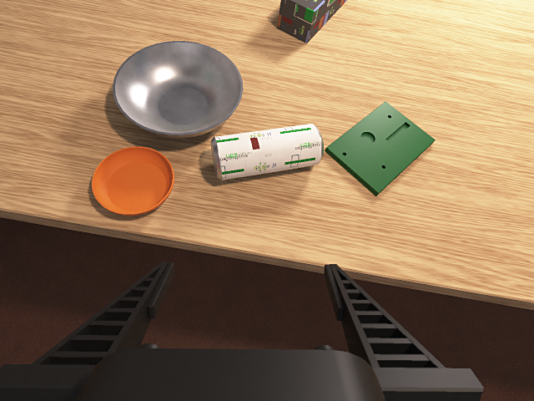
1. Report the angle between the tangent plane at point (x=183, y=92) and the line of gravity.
90°
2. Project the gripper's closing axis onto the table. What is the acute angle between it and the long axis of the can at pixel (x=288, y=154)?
15°
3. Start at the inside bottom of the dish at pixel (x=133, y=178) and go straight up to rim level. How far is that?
0.7 in
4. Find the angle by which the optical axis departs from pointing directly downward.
28°
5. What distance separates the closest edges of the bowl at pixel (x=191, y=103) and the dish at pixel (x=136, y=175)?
0.7 in
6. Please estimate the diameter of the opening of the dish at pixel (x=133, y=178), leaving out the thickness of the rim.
3.5 in
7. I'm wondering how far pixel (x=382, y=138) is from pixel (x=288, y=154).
6.2 in
